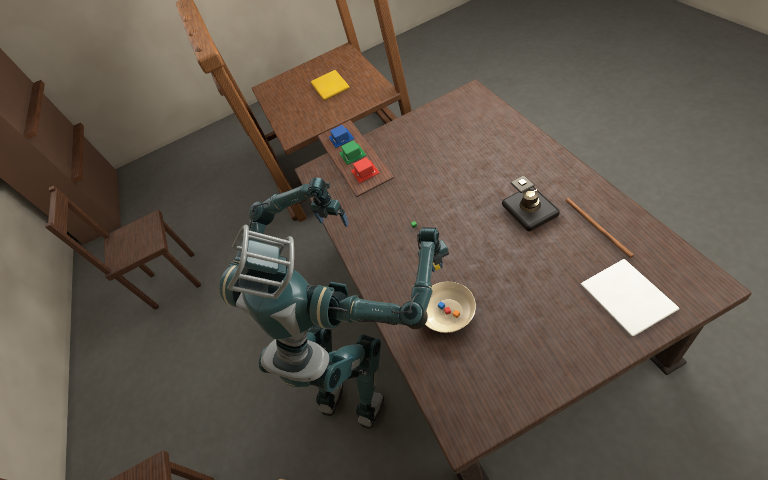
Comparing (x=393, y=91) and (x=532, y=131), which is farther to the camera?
(x=393, y=91)

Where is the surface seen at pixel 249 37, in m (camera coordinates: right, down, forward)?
(-1.298, -1.955, 4.325)

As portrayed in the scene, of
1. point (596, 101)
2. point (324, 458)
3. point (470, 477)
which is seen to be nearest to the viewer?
point (470, 477)

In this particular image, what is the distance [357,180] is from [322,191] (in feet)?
2.704

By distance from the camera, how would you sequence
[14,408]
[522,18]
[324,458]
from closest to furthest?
[324,458], [14,408], [522,18]

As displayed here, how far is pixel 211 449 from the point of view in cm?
256.8

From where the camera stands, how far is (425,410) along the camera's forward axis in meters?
1.688

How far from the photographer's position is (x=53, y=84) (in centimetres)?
390.2

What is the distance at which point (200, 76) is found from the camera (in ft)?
14.340

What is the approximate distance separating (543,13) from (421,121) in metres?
2.768

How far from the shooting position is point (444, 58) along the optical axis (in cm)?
446.2

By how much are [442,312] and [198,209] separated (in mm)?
2794

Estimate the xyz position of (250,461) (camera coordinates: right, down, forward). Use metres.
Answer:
(-0.738, 1.224, 2.476)

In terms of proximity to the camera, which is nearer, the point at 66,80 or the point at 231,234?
the point at 231,234

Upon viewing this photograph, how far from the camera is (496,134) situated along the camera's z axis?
8.261 feet

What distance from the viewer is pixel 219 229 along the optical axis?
3.690 metres

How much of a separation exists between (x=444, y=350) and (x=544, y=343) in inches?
15.28

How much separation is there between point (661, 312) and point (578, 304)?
0.947 ft

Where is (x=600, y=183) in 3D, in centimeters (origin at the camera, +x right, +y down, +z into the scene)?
(103.6, -27.0, 214.4)

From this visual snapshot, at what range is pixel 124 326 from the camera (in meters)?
3.286

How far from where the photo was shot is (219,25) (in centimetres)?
414.7

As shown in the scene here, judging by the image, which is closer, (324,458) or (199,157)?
(324,458)

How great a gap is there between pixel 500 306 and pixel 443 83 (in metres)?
2.918
